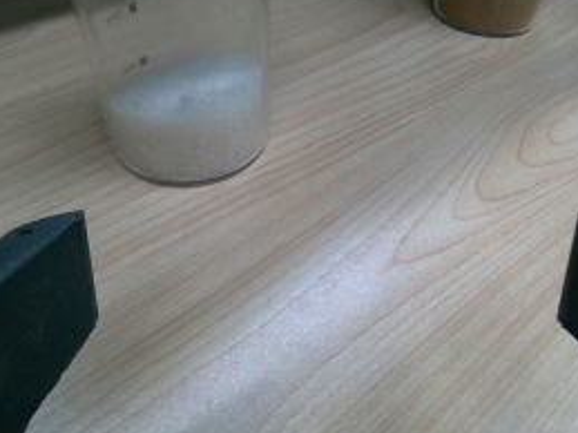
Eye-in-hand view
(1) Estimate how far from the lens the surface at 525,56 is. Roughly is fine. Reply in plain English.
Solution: Seen from the camera, the surface at 525,56 lies at a depth of 8 in.
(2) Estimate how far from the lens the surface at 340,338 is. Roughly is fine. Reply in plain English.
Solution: Seen from the camera, the surface at 340,338 lies at a depth of 4 in.
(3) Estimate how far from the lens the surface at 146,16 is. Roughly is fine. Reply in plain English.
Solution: Seen from the camera, the surface at 146,16 lies at a depth of 4 in.
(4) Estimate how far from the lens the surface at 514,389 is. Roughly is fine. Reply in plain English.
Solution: Seen from the camera, the surface at 514,389 lies at a depth of 4 in.
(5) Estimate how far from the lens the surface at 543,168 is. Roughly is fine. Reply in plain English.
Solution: Seen from the camera, the surface at 543,168 lies at a depth of 6 in.
